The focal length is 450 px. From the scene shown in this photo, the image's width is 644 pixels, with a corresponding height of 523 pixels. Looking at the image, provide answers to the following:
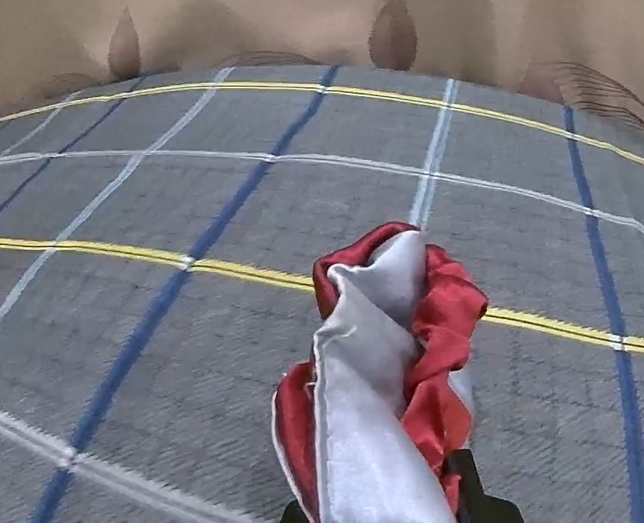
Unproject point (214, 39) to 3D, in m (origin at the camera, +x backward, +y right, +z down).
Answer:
(-0.411, -0.116, -0.227)

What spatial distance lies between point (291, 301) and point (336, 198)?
0.273 feet

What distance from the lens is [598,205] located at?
256 mm

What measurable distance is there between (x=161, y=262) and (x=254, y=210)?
60 mm

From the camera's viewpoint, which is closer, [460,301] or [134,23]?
[460,301]

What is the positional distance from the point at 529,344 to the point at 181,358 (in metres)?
0.146

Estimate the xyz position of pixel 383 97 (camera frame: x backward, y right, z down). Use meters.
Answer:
(-0.358, 0.046, -0.139)

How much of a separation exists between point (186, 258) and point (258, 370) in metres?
0.083

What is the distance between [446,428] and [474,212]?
0.181 metres

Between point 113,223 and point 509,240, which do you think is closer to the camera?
point 509,240

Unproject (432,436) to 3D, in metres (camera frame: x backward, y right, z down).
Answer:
(-0.085, 0.022, 0.035)

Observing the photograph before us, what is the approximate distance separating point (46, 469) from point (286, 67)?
14.78 inches

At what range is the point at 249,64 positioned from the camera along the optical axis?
0.423m

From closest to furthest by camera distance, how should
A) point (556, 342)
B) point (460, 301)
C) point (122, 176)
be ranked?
point (460, 301) → point (556, 342) → point (122, 176)

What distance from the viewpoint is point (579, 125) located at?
13.21 inches

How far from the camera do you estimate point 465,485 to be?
80 mm

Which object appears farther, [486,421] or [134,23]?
[134,23]

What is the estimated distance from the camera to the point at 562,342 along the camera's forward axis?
173mm

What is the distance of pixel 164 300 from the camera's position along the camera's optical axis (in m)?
0.204

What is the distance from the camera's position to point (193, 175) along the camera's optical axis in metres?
0.291

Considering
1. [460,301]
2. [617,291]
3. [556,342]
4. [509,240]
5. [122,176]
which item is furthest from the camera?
[122,176]

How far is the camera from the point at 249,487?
13.5 cm

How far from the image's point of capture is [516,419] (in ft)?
0.481
